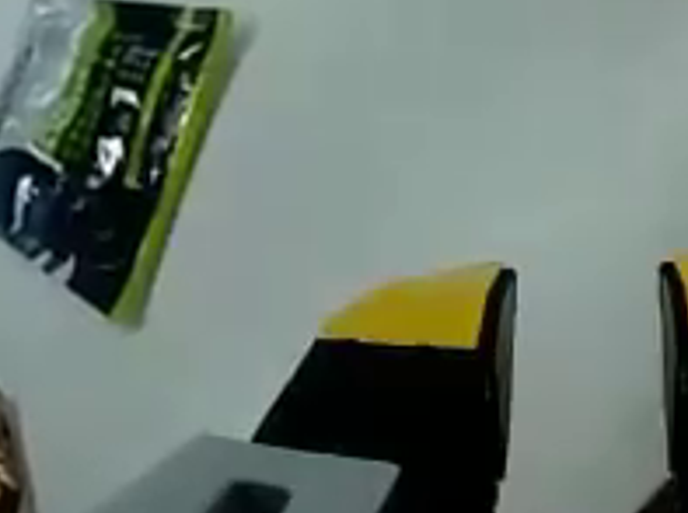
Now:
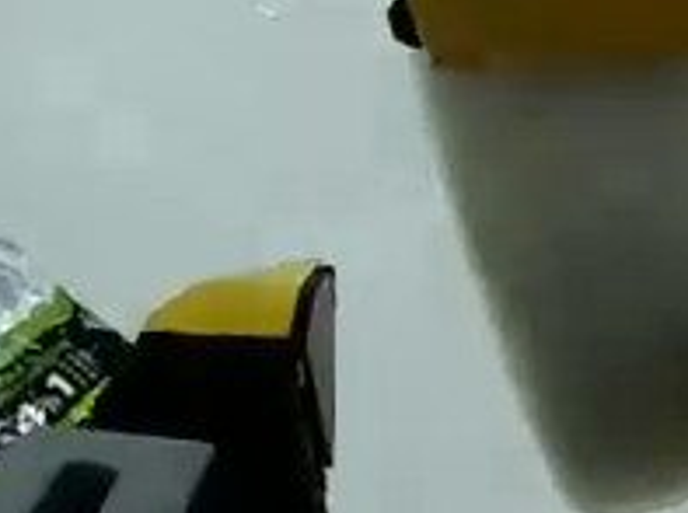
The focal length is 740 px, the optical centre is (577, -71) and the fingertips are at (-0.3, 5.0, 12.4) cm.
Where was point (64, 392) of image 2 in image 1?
[130, 103]
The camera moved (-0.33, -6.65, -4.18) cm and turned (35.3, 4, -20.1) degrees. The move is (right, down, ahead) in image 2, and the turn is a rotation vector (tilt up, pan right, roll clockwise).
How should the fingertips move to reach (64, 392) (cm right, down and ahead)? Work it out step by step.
Same point in image 1: (130, 103)
Lens distortion: too large to triangulate
Depth ≈ 19.8 cm
Right of the camera ≈ -20.6 cm
Down from the camera ≈ 18.6 cm
Offset = (right, down, depth) - fingertips = (-20.6, 18.6, 19.8) - (-0.3, 5.0, 12.4) = (-20.3, 13.6, 7.4) cm
Between the fingers? no
